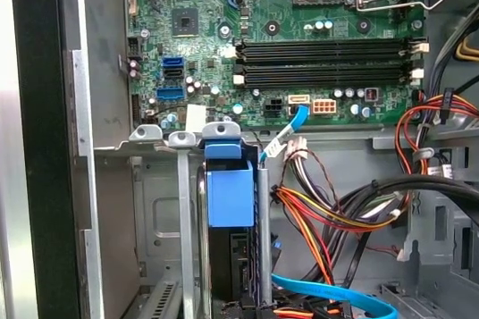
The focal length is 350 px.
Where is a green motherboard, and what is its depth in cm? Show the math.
Location: (202, 32)
Endpoints: (127, 52), (401, 52)
Apparent size = 401 - 127 = 274 px
Physical size ≈ 22.6 cm
Depth = focal length × physical size / apparent size = 350 × 22.6 / 274 = 28.9 cm
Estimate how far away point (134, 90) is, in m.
0.299
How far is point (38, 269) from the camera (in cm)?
15.1
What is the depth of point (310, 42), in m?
0.290
